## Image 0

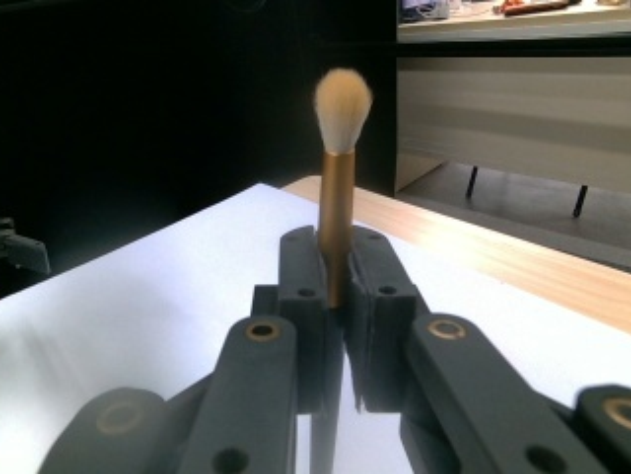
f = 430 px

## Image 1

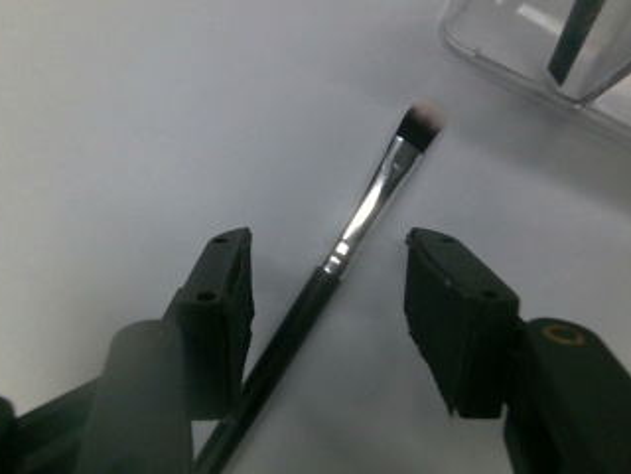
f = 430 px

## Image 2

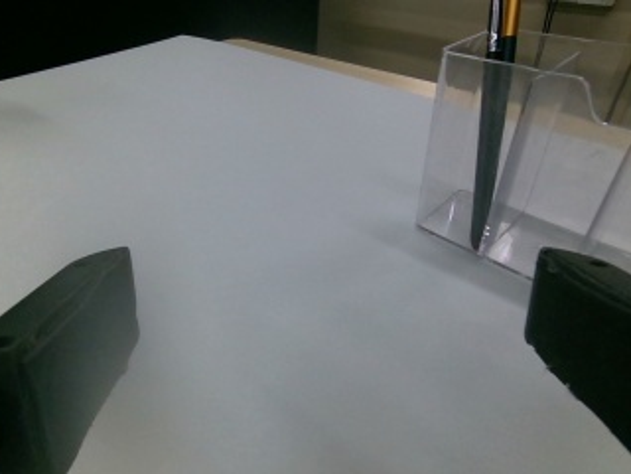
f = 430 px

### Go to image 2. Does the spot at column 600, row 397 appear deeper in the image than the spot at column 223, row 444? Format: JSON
{"estimate": false}

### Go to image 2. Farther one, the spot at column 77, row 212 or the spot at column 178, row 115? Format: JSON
{"estimate": "spot at column 178, row 115"}

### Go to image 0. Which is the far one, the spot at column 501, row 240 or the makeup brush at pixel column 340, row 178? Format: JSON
{"estimate": "spot at column 501, row 240"}

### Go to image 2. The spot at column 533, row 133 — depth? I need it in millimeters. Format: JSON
{"estimate_mm": 188}

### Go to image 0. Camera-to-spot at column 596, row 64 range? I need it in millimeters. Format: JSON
{"estimate_mm": 1208}

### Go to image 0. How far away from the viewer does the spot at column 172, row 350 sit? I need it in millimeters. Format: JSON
{"estimate_mm": 368}

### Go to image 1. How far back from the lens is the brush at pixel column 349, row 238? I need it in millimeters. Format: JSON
{"estimate_mm": 115}

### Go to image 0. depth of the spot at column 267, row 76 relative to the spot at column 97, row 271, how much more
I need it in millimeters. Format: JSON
{"estimate_mm": 1027}

